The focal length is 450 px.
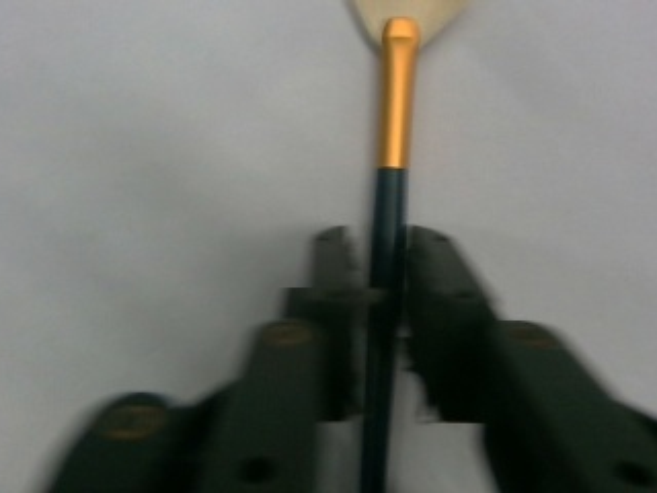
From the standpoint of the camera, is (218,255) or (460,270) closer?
(460,270)

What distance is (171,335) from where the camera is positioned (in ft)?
0.363

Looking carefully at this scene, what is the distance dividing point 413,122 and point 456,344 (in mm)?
58

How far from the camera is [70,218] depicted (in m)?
0.112

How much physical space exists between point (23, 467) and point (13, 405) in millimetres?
16

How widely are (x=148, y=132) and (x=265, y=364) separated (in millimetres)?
74

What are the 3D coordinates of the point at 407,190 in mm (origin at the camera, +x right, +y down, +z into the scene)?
(19, -14, 107)

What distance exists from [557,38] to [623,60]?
0.055ft

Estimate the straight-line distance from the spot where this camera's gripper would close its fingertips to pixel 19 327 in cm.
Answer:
8.9

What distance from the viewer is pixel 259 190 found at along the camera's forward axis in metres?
0.110

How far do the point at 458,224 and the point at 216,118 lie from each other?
6.5 cm

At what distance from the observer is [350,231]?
0.100 metres

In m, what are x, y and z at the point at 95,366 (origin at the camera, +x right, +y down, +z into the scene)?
(-0.058, 0.030, 0.112)

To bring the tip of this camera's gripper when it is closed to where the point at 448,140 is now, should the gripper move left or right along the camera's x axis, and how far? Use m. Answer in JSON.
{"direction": "right", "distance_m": 0.018}

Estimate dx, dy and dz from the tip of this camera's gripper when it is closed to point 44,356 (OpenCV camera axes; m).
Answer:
(-0.082, 0.019, 0.000)

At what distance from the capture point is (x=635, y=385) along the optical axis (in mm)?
106

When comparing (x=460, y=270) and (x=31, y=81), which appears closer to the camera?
(x=460, y=270)

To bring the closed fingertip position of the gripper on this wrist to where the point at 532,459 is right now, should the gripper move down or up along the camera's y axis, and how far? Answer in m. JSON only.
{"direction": "down", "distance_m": 0.018}

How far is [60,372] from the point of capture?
4.41 inches

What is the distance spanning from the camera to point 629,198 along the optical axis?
106mm

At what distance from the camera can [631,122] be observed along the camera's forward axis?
0.106 m

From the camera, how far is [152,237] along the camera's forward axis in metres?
0.111

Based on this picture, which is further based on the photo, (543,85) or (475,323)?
(543,85)

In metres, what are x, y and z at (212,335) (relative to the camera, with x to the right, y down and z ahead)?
(-0.029, 0.022, 0.110)
